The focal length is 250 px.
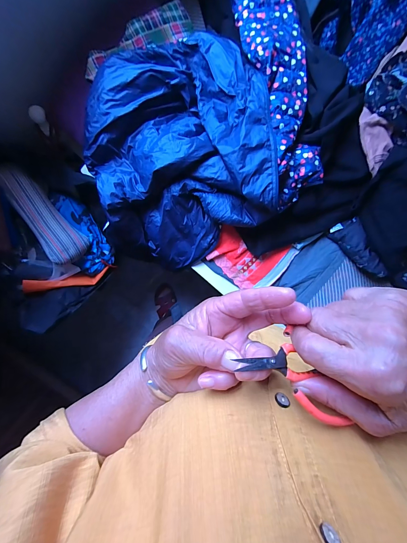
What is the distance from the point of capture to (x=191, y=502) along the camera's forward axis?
0.154 m

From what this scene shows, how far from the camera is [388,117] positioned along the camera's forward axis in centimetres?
63.6

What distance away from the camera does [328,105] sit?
640 millimetres

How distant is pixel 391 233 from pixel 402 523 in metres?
0.691

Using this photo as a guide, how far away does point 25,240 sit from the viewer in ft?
2.428

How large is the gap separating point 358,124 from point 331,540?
0.791m

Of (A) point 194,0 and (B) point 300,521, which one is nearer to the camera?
(B) point 300,521

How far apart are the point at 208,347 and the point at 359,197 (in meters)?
0.701

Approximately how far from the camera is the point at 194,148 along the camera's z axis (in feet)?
1.926

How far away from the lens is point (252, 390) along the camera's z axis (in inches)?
8.54

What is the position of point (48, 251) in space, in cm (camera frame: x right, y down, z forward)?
(-43.6, -5.7, 70.6)

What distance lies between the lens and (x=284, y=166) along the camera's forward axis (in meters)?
0.577

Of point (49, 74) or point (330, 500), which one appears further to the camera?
point (49, 74)

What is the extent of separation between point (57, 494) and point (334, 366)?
0.690ft

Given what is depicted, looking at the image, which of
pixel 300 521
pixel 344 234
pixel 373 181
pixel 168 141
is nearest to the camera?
pixel 300 521

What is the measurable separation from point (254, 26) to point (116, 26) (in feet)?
1.460

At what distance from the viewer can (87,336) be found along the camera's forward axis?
1334mm

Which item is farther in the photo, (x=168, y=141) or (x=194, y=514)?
(x=168, y=141)

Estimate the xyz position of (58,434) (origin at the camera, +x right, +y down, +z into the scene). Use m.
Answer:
(-0.141, 0.158, 0.242)

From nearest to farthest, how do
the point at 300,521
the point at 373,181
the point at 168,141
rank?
the point at 300,521, the point at 168,141, the point at 373,181

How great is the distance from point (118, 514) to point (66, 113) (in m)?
0.951

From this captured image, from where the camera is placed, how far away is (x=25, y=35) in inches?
25.93

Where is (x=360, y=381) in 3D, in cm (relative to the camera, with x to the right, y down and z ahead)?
(9.2, 6.4, 15.0)
